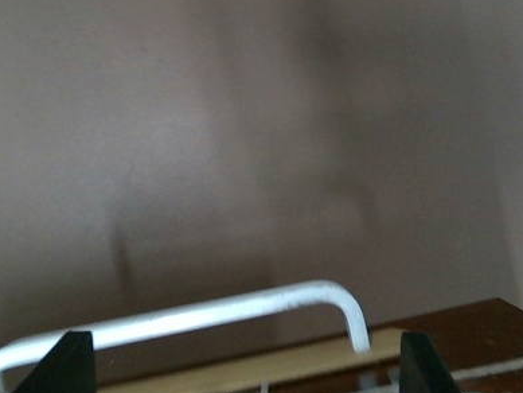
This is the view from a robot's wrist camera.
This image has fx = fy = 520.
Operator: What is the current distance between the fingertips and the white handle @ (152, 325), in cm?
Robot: 9.2
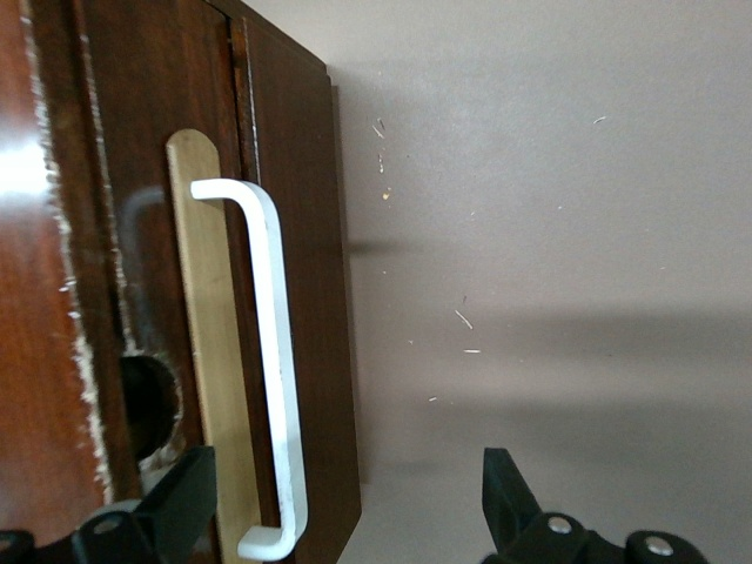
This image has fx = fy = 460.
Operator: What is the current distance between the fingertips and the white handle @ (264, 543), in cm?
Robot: 7.2
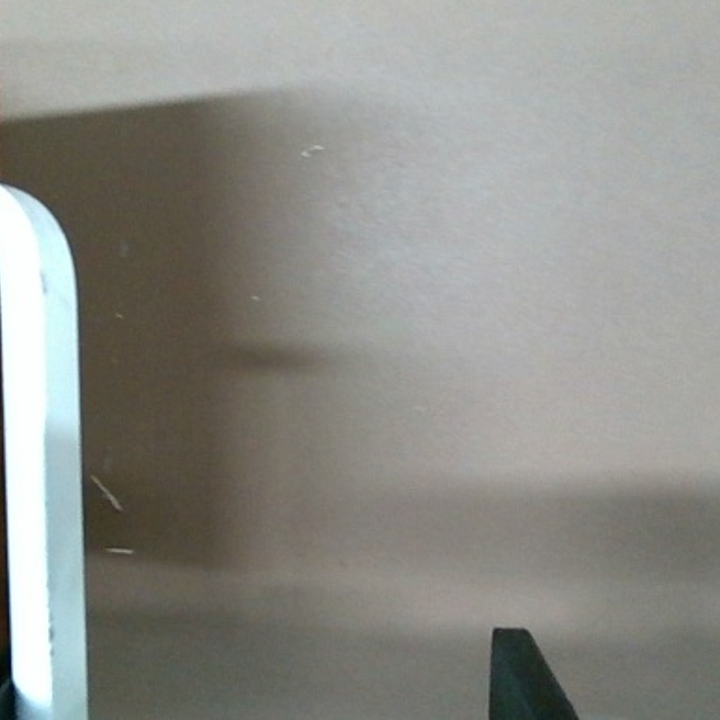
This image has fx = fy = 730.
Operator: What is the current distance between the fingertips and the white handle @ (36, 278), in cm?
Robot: 9.8
